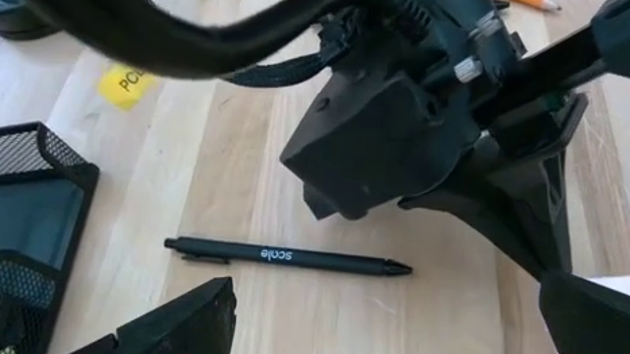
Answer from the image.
What's the horizontal offset of the black pen at column 200, row 249 from the tool tip in this view? Answer: left 10 cm
how far is the organizer at column 2, row 180 off the gripper centerline, left or right? Answer: left 26 cm
Compute the depth of the black pen at column 200, row 249 in camera coordinates. Answer: 25 cm
How deep is the organizer at column 2, row 180 relative to the fingertips, in the gripper's pointing direction? Answer: 20 cm
